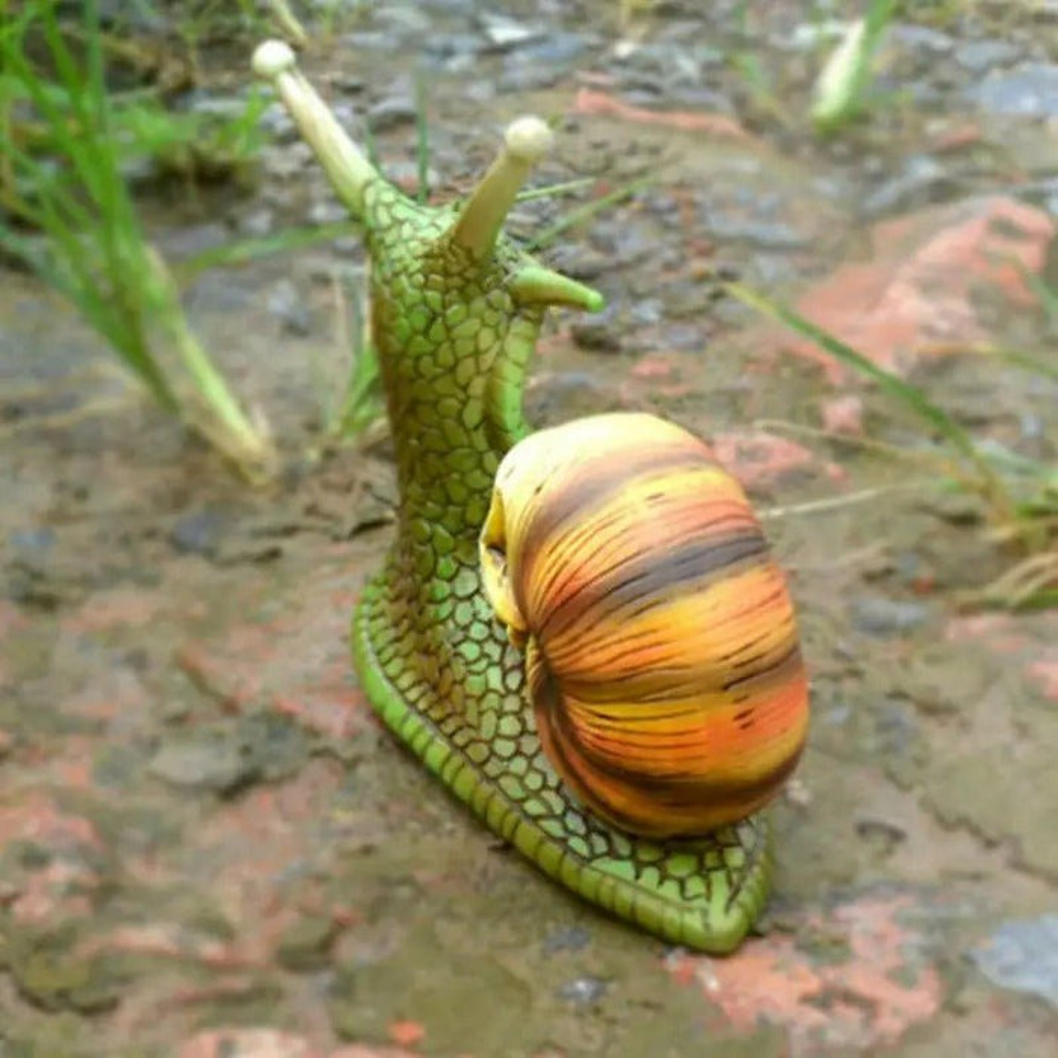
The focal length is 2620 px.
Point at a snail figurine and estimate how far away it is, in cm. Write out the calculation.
Pixel: (564, 578)
Edges: (284, 49), (723, 948)
Span in the image = √((723 - 284)² + (948 - 49)²) = 1000 px
True span ≈ 12.9 cm
Distance = focal length × true span / span in the image = 2620 × 12.9 / 1000 = 33.8 cm
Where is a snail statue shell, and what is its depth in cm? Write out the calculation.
Pixel: (646, 623)
Edges: (570, 423), (721, 822)
Span in the image = √((721 - 570)² + (822 - 423)²) = 427 px
True span ≈ 5.3 cm
Distance = focal length × true span / span in the image = 2620 × 5.3 / 427 = 32.5 cm
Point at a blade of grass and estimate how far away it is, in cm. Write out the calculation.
Pixel: (884, 386)
Edges: (727, 283), (1008, 498)
Span in the image = √((1008 - 727)² + (498 - 283)²) = 354 px
True span ≈ 5.6 cm
Distance = focal length × true span / span in the image = 2620 × 5.6 / 354 = 41.4 cm
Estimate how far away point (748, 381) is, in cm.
43.8
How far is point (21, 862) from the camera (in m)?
0.343
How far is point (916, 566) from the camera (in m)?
0.415
